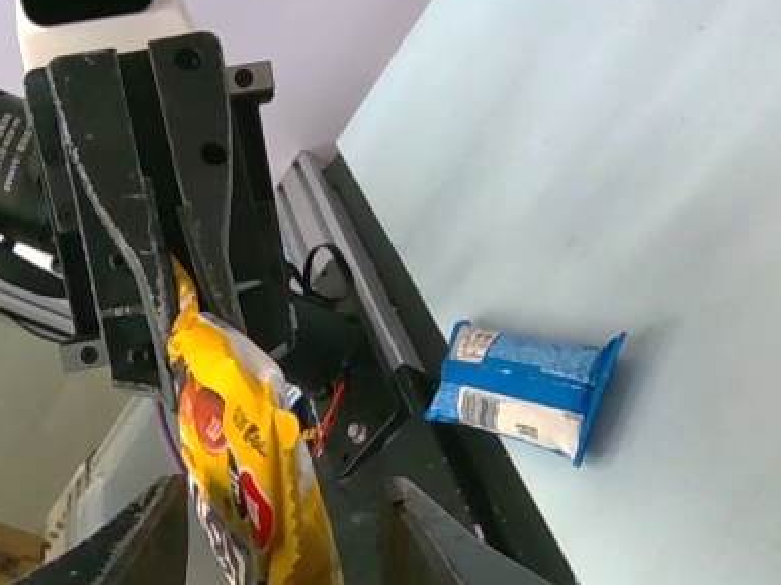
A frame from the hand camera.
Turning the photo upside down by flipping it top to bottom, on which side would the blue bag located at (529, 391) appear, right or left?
Right.
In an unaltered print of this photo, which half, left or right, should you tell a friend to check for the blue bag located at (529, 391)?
Right.
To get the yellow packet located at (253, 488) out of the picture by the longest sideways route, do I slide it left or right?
Right.
